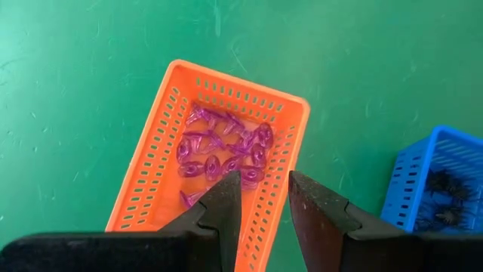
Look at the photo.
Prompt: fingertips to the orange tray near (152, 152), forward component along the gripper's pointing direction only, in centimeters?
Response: 7.9 cm.

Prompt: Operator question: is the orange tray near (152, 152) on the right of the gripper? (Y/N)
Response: N.

